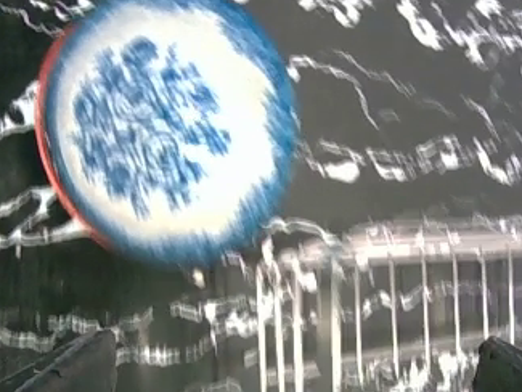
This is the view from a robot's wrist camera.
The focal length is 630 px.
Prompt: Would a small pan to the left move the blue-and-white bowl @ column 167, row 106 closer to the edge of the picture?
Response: no

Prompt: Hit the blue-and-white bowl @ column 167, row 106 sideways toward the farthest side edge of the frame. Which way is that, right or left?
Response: right

